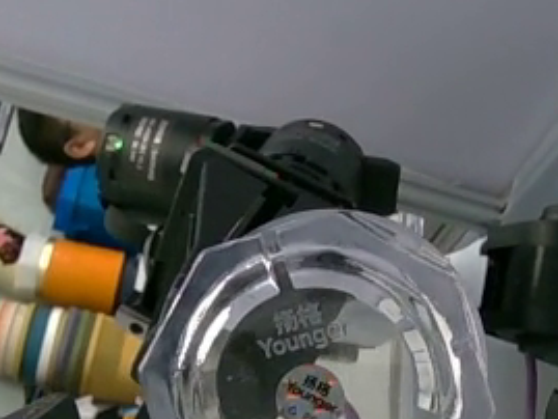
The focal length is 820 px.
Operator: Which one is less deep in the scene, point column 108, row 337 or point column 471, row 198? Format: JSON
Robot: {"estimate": "point column 471, row 198"}
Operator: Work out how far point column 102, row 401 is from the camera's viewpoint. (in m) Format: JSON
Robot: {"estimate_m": 2.364}
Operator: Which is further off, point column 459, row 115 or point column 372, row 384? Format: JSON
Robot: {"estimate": "point column 459, row 115"}
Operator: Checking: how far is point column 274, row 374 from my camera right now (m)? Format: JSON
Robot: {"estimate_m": 0.147}
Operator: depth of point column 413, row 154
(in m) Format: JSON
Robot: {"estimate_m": 0.847}
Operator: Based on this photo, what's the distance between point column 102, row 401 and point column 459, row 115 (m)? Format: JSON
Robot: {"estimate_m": 1.832}
